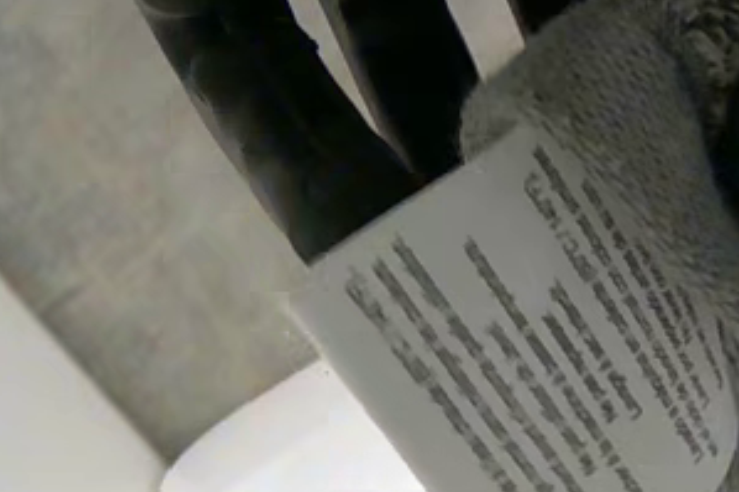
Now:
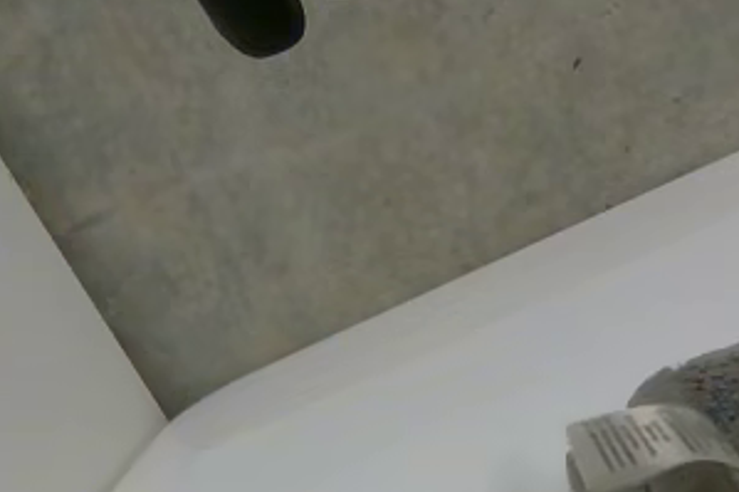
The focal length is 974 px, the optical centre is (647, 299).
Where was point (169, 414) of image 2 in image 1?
[168, 459]
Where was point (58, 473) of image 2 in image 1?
out of view
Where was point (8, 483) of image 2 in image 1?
out of view
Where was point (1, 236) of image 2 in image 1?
out of view
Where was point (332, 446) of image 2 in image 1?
[344, 470]
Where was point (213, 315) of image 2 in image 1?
[192, 364]
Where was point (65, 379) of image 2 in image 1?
[77, 444]
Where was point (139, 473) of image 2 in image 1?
out of view
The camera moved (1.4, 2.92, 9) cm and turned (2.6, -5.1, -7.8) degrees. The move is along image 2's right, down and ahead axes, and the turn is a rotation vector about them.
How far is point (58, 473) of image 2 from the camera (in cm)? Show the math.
Same point in image 1: out of view, so can't triangulate
Estimated depth: about 50.8 cm
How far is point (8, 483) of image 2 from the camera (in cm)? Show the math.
Same point in image 1: out of view, so can't triangulate
Estimated depth: about 47.0 cm
